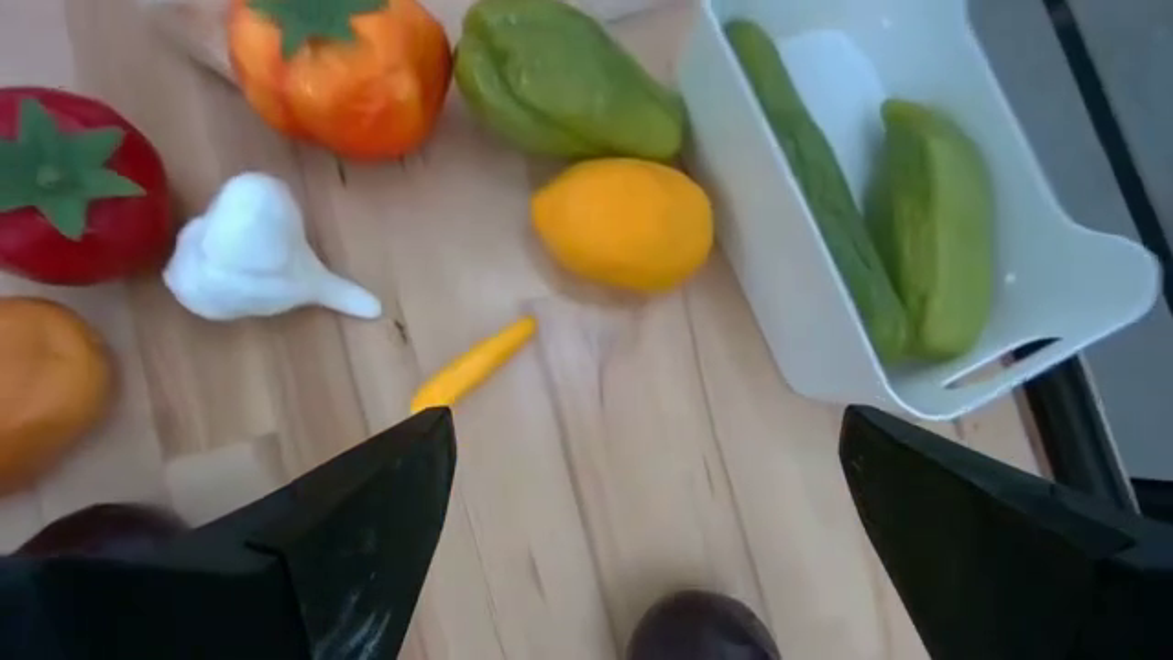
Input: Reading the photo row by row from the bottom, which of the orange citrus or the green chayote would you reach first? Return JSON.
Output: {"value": "the orange citrus"}
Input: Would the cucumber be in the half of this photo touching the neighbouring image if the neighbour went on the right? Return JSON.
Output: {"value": "yes"}
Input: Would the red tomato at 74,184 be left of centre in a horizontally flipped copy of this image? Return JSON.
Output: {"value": "no"}
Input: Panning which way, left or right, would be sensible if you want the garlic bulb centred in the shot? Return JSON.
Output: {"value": "left"}
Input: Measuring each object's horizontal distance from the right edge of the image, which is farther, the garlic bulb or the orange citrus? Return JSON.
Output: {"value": "the garlic bulb"}
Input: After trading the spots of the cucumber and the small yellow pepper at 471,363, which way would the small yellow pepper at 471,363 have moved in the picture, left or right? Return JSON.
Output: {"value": "right"}
